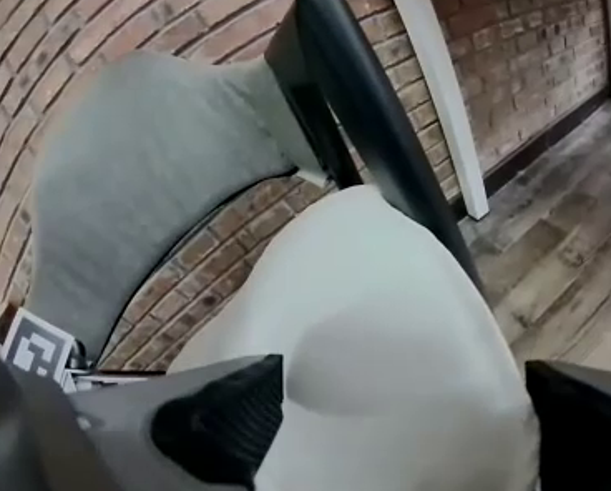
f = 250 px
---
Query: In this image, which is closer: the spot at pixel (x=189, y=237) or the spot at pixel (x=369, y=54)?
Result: The nearer one is the spot at pixel (x=369, y=54).
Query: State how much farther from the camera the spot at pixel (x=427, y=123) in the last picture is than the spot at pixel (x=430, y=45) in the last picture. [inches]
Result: Depth difference is 6 in.
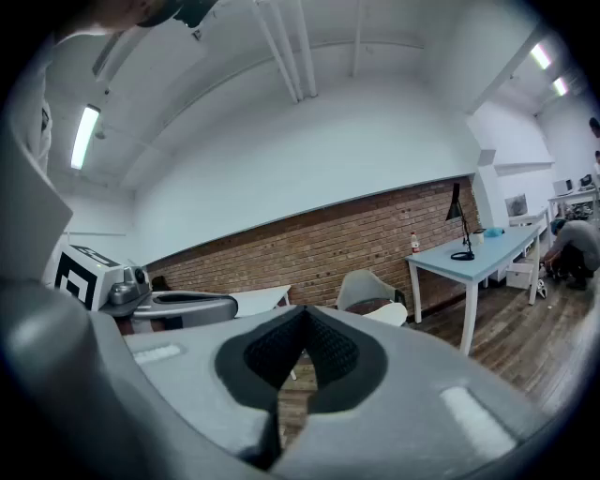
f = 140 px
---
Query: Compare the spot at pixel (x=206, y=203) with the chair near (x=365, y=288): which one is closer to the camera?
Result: The closer one is the chair near (x=365, y=288).
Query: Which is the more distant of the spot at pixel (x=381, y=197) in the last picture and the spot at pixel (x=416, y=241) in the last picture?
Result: The spot at pixel (x=381, y=197) in the last picture sits farther back.
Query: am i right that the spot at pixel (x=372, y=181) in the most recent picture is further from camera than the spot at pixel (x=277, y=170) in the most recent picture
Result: No.
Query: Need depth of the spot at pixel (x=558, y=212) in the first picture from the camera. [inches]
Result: 19 in.
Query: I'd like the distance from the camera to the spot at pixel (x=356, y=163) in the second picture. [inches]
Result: 48 in from the camera.
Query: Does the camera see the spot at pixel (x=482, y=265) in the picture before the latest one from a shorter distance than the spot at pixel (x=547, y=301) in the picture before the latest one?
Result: No.
